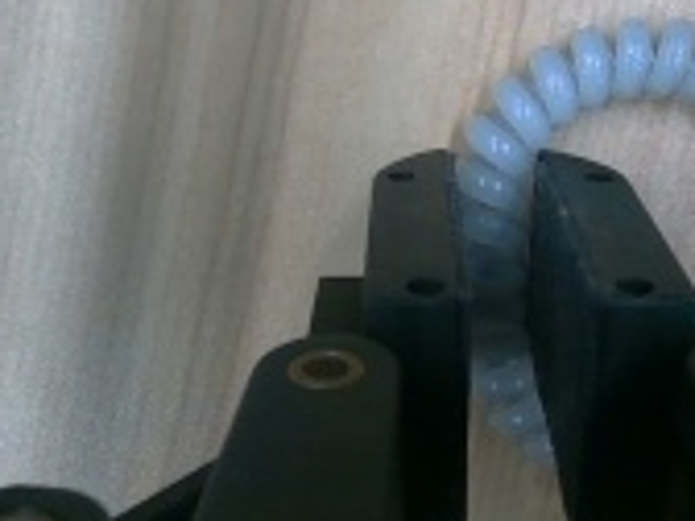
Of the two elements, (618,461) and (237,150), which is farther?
(237,150)

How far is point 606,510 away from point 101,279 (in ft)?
0.22

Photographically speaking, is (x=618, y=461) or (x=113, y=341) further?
(x=113, y=341)

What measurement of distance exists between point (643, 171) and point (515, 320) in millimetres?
23

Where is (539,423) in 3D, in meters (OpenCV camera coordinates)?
(0.021, 0.018, 0.096)

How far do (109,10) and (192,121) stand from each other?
0.054 ft

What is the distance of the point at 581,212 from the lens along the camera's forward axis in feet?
0.28

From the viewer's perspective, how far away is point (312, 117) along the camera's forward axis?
4.33 inches

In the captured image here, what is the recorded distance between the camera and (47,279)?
116 mm

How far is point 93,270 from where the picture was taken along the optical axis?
0.12 m

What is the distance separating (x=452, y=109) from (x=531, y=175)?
0.68 inches

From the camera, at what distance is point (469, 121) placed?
10.3cm

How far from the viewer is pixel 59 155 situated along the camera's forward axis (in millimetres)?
114

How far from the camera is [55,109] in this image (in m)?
0.11

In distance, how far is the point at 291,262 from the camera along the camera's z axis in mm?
112

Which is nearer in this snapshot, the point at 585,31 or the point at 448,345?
the point at 448,345

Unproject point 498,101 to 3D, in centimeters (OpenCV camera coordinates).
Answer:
(1.7, -1.8, 10.1)

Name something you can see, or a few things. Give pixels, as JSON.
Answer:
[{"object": "pale blue spiral hair tie", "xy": [676, 217]}]
